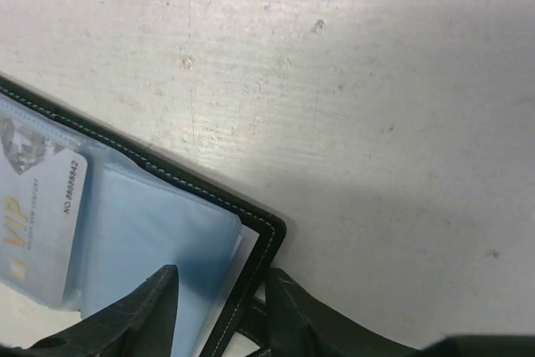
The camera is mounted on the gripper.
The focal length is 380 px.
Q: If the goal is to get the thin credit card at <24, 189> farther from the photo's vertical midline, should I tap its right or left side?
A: Right.
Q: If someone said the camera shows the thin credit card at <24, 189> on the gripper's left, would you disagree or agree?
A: Agree.
